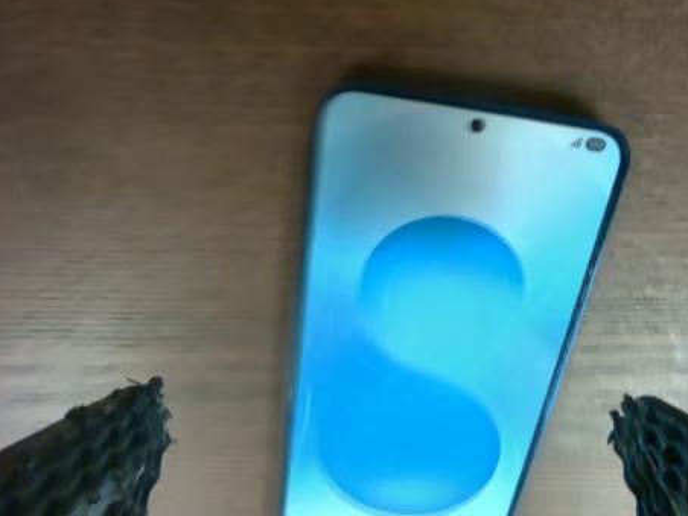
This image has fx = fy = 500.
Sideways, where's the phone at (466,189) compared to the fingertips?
right by 17 mm

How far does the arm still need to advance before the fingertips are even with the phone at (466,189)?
47 mm

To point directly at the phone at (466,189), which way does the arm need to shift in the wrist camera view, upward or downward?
up

